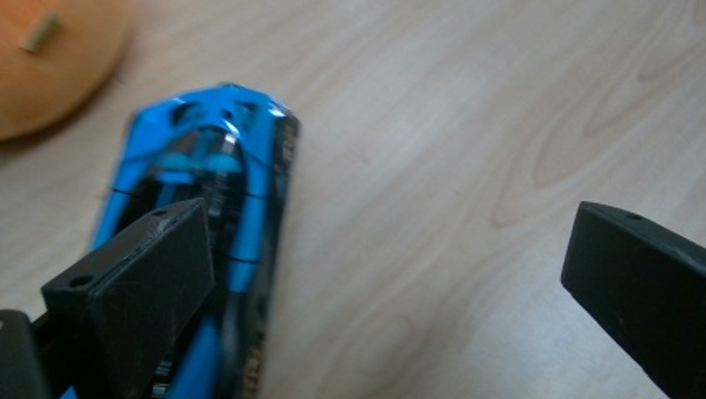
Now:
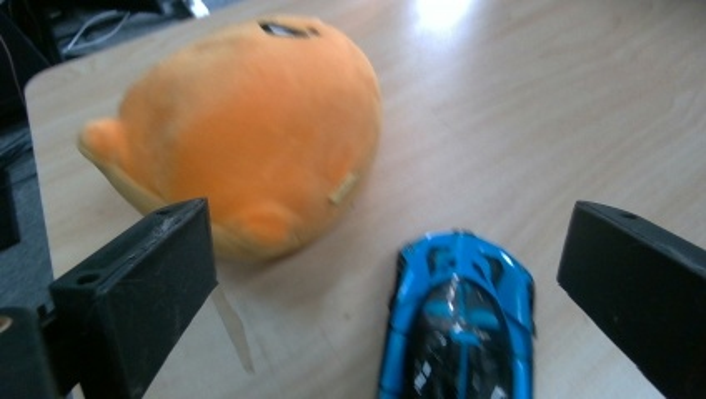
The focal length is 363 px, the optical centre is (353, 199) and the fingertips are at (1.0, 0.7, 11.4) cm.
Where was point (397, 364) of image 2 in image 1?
[111, 222]
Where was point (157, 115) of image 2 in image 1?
out of view
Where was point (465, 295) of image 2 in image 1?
[207, 141]
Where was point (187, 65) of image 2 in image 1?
out of view
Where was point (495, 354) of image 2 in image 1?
[225, 193]
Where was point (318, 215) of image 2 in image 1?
[15, 71]
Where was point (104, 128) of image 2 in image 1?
out of view
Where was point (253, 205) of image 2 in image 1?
out of view
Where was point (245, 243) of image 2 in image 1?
out of view
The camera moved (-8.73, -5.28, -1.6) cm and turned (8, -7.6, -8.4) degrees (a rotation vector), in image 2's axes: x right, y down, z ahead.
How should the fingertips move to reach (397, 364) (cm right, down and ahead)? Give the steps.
In image 1: (111, 222)
Lens distortion: small
Corrected for the turn = (111, 222) rotated by (-8, 7.6, 8.4) degrees = (169, 240)
Disparity in x = 169 − 397 = -228 px
Pixels from centre = 169 − 353 = -184 px
Depth = (focal length × move right − pixels from centre × move ahead) ÷ disparity = (363 × (-8.73) − (-184) × (-1.6)) ÷ (-228) = (-3168.99 − 294.4) ÷ (-228) = -3463.39 ÷ (-228) = 15.2 cm
Right of the camera = (x − centre x) × depth ÷ focal length = (397 − 353) × 15.2 ÷ 363 = 1.8 cm
Down from the camera = (y − centre y) × depth ÷ focal length = (364 − 199) × 15.2 ÷ 363 = 6.9 cm
Offset = (right, down, depth) − fingertips = (1.8, 6.9, 15.2) − (1.0, 0.7, 11.4) = (0.8, 6.2, 3.8) cm
Between the fingers? no
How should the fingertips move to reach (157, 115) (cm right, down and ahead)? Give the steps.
In image 1: out of view, so can't triangulate
Depth ≈ 16.4 cm
Right of the camera = (x − centre x) × depth ÷ focal length = (157 − 353) × 16.4 ÷ 363 = -8.9 cm
Down from the camera = (y − centre y) × depth ÷ focal length = (115 − 199) × 16.4 ÷ 363 = -3.8 cm
Offset = (right, down, depth) − fingertips = (-8.9, -3.8, 16.4) − (1.0, 0.7, 11.4) = (-9.9, -4.5, 5.0) cm
Between the fingers? no
